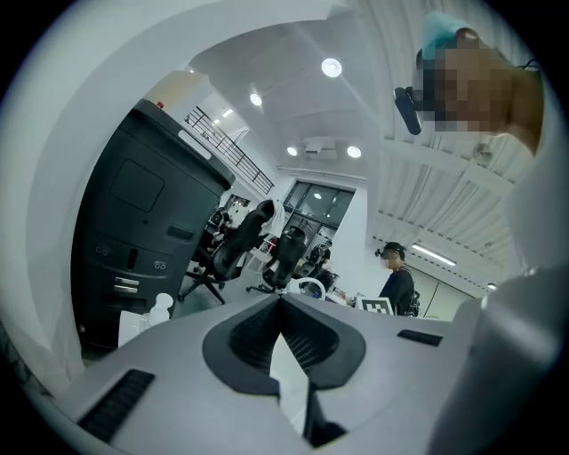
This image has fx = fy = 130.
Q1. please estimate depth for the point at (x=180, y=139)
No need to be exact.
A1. Roughly 1 ft.

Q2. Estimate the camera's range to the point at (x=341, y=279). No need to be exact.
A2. Roughly 14 ft.

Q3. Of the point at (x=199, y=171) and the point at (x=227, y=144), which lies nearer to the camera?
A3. The point at (x=199, y=171).

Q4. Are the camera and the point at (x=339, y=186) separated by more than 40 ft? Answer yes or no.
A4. No.

